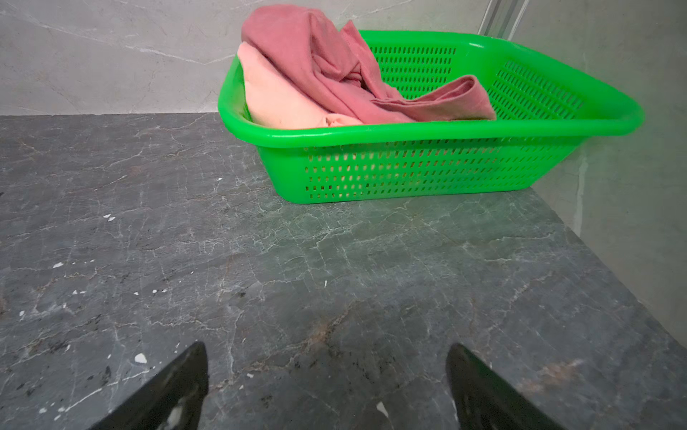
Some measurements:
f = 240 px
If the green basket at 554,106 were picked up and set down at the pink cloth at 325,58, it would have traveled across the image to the left.
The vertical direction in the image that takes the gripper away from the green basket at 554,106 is down.
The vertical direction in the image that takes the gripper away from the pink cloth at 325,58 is down.
